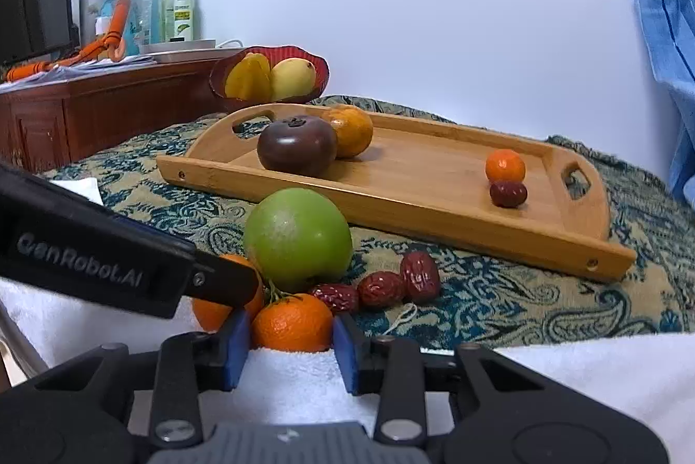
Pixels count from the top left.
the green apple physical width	0.054 m
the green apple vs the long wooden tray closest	the green apple
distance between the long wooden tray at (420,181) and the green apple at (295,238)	0.169 m
